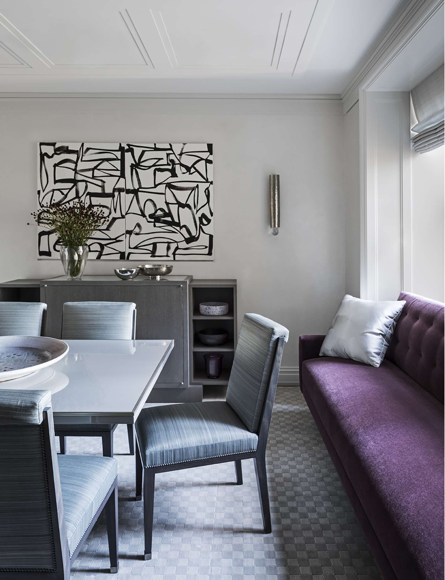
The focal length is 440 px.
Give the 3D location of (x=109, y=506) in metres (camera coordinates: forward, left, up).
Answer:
(1.62, 0.42, -0.79)

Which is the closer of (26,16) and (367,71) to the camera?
(26,16)

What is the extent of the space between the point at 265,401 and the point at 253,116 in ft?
9.12

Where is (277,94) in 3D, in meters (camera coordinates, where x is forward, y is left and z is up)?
(3.77, -0.47, 1.67)

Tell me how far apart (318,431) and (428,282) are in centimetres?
141

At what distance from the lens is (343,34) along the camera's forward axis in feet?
8.96

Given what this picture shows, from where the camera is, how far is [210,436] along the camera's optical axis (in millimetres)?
1820

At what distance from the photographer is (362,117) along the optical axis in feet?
10.9

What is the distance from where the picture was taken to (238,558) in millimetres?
1740

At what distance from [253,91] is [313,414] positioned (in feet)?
8.66

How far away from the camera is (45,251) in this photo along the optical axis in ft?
12.7

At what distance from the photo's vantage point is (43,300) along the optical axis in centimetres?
343

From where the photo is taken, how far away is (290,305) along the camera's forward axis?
12.9 feet

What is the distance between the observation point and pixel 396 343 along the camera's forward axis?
2777mm

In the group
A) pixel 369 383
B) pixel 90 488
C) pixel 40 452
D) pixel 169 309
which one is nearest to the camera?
pixel 40 452

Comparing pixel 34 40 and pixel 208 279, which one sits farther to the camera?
pixel 208 279

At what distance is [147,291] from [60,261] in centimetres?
100

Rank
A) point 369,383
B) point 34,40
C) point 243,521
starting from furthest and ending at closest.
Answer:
point 34,40, point 369,383, point 243,521

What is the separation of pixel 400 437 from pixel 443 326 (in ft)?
2.55

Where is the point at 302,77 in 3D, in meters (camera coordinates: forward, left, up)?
(3.41, -0.61, 1.64)

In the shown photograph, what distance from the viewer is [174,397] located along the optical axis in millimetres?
3549

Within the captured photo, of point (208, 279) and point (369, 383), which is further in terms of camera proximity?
point (208, 279)

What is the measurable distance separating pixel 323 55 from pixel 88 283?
2355mm
